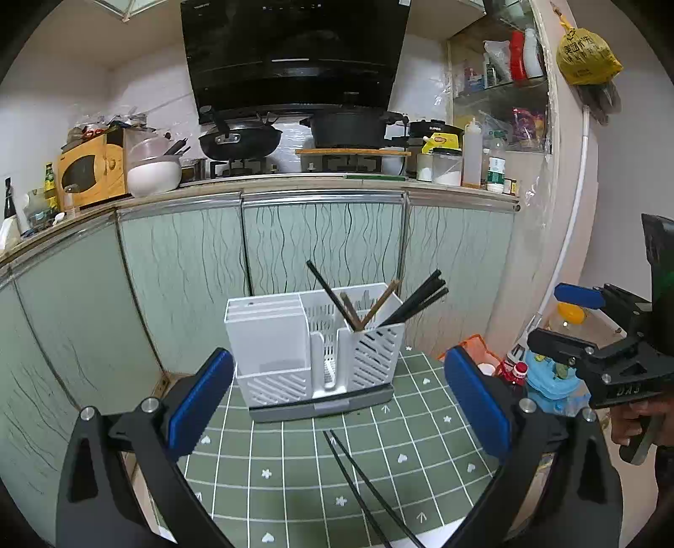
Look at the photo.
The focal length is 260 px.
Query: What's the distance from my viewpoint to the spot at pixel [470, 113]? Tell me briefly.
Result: Seen from the camera, the spot at pixel [470, 113] lies at a depth of 92.5 centimetres.
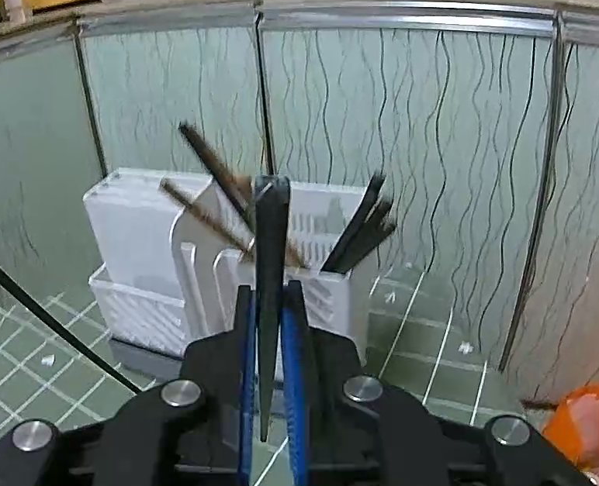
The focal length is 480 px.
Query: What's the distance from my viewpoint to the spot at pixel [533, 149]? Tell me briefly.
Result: Seen from the camera, the spot at pixel [533, 149] lies at a depth of 59.1 centimetres.
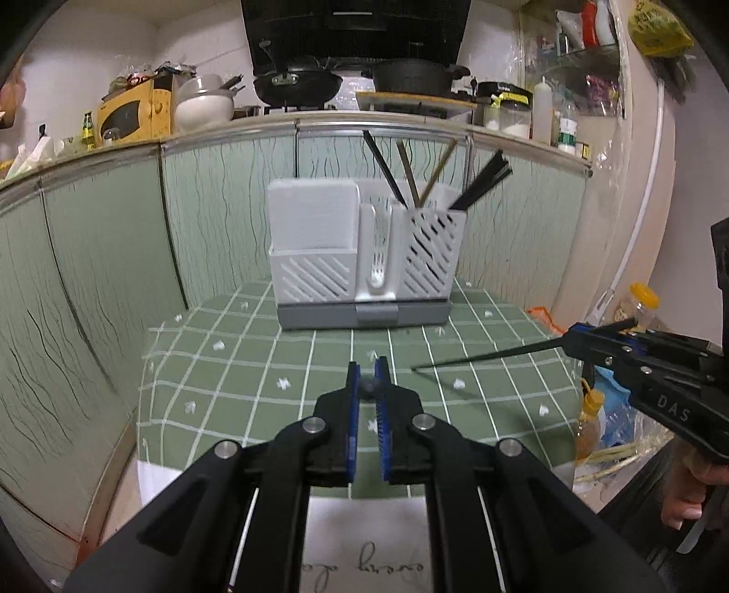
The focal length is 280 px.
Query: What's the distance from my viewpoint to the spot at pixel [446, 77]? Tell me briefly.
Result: Seen from the camera, the spot at pixel [446, 77] lies at a depth of 69.8 centimetres.
